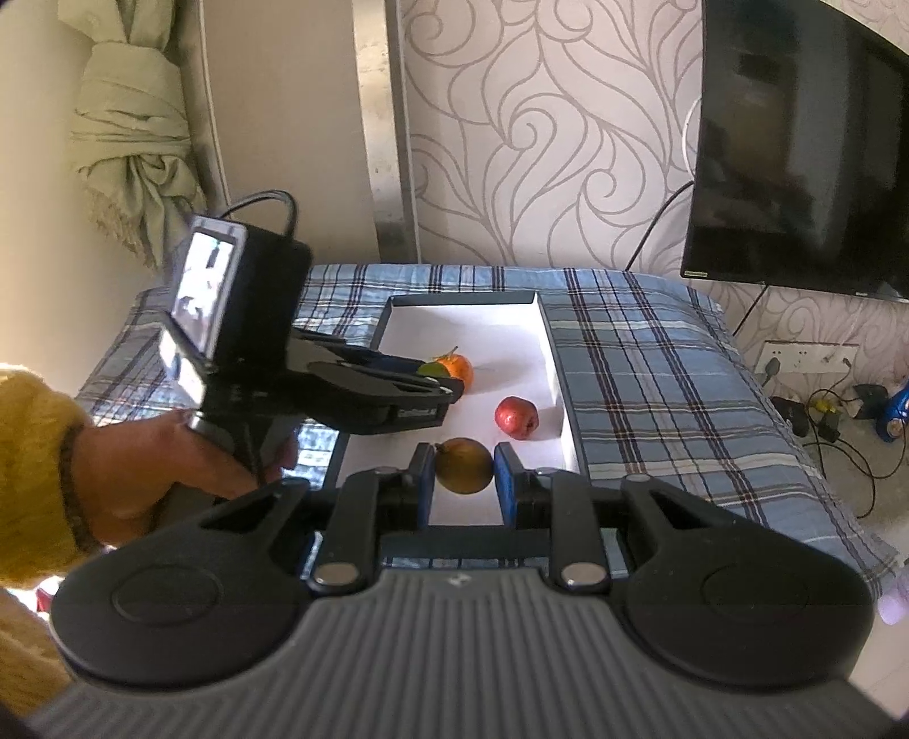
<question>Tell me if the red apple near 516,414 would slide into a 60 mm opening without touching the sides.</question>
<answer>Yep</answer>
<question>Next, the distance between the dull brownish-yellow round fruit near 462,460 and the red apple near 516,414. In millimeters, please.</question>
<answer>193 mm</answer>
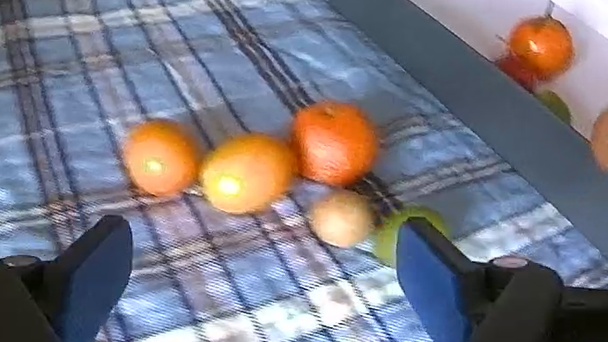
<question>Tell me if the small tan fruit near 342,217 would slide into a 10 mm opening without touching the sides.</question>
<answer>Nope</answer>
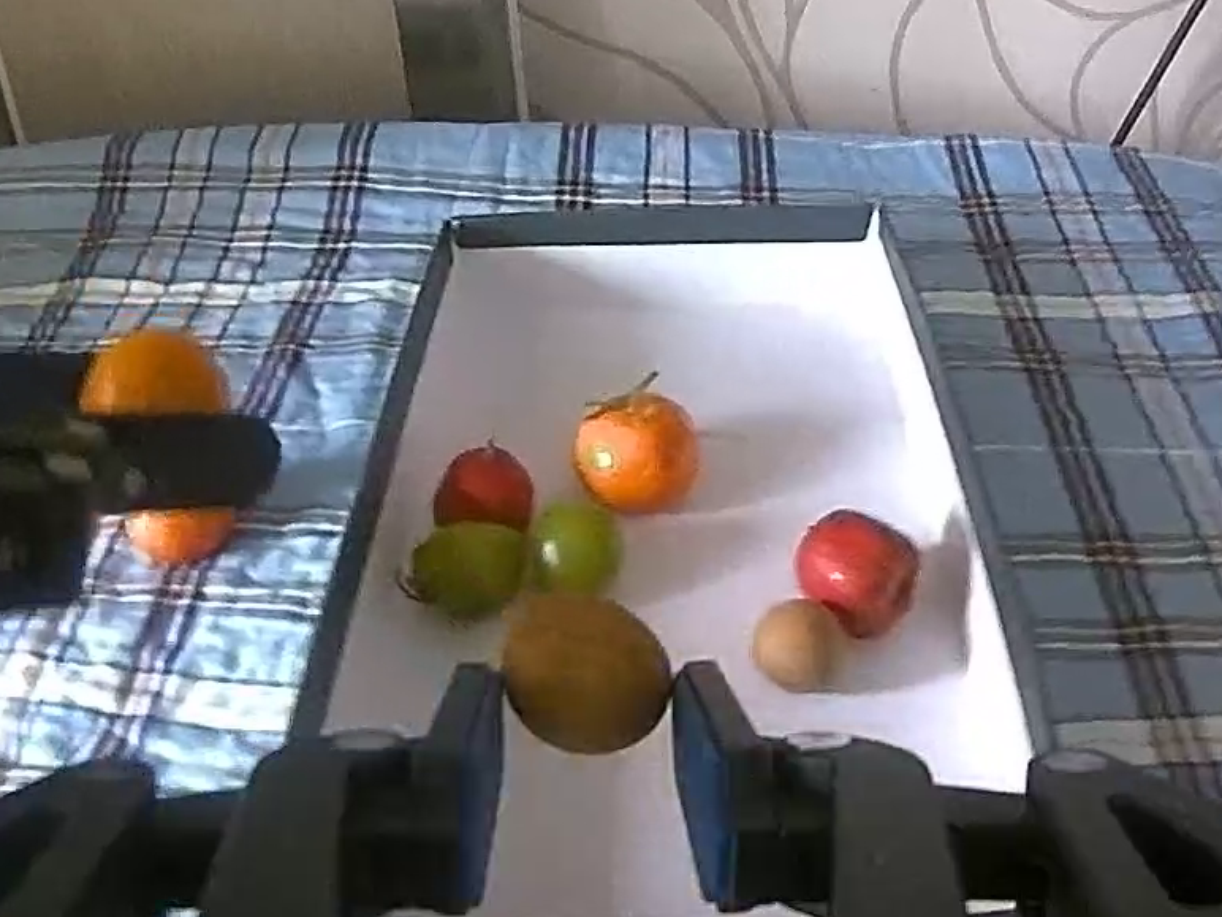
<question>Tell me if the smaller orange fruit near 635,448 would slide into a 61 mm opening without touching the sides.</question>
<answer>Yep</answer>
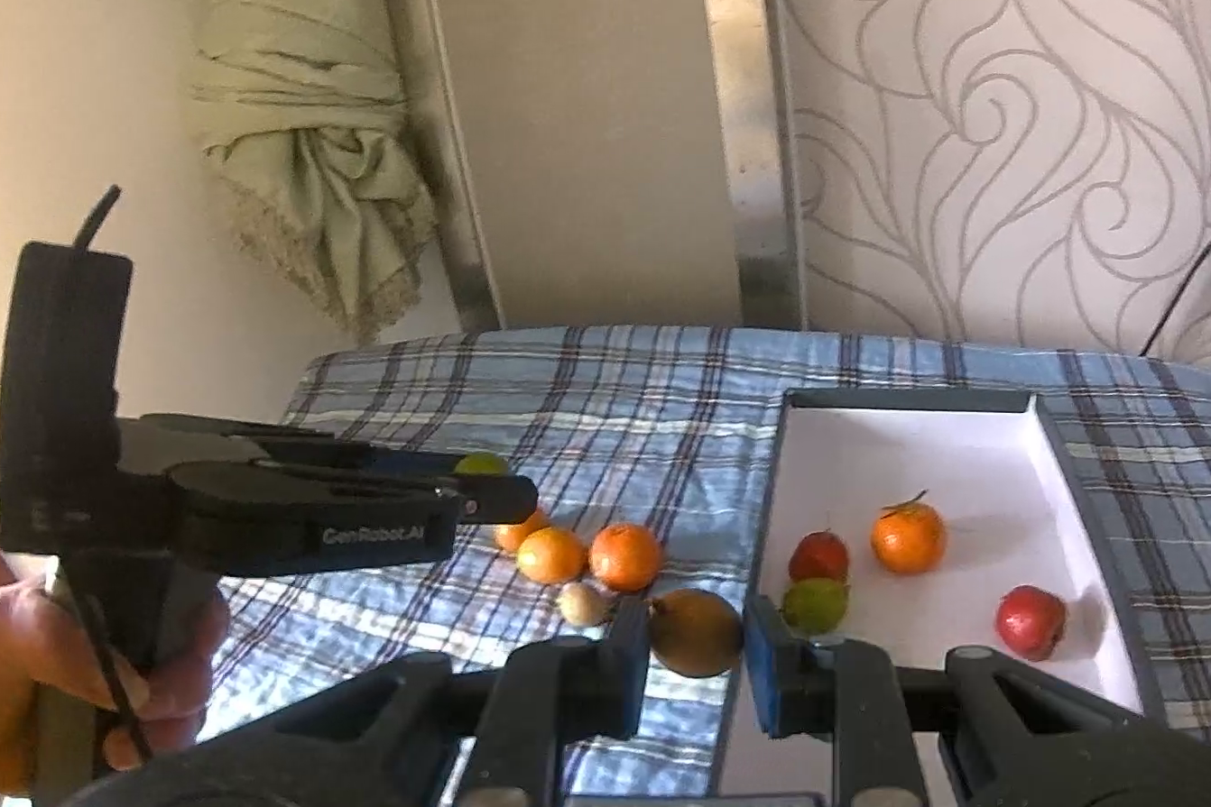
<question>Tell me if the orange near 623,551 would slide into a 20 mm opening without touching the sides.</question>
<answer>Nope</answer>
